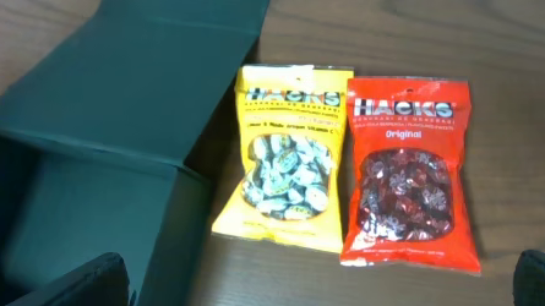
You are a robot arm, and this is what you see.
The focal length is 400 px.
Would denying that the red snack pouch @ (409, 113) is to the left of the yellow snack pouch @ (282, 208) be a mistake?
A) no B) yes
A
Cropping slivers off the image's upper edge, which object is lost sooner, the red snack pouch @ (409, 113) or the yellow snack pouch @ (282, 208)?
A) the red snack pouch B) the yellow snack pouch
A
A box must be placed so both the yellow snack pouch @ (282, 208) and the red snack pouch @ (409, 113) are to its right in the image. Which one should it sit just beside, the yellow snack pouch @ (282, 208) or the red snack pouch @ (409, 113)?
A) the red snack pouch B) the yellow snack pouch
B
